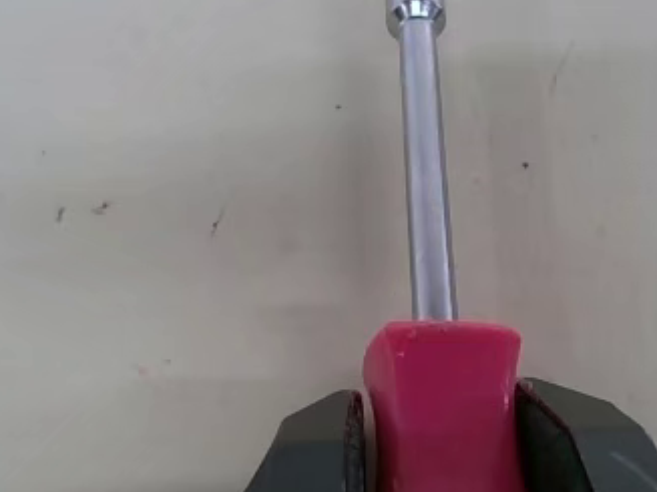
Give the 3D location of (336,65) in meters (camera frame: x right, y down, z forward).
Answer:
(0.002, -0.029, 0.132)

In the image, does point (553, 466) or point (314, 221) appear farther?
point (314, 221)

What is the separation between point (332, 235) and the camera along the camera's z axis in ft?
0.381

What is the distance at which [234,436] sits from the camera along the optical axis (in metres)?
0.102

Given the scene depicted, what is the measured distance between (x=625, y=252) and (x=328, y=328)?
0.044m

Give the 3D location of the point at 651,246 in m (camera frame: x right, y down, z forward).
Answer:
(0.047, 0.000, 0.112)

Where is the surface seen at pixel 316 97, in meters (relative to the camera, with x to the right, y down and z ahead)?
(-0.002, -0.023, 0.129)

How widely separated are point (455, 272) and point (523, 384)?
20 mm

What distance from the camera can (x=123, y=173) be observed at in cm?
12.5

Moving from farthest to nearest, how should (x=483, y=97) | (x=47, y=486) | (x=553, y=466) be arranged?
(x=483, y=97), (x=47, y=486), (x=553, y=466)

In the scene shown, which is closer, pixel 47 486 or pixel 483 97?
pixel 47 486

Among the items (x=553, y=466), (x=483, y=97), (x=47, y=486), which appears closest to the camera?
(x=553, y=466)

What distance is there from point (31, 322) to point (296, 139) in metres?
0.048

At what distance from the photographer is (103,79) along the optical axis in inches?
5.30

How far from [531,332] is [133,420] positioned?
55 mm

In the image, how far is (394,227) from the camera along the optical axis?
117 mm

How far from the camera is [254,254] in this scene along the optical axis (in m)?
0.116

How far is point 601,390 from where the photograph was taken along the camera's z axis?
10.2 centimetres

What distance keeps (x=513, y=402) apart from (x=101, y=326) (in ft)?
0.192

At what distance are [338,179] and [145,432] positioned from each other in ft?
0.152

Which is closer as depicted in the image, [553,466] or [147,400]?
[553,466]

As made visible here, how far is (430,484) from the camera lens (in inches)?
3.13

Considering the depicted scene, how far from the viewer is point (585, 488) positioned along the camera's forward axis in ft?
0.226
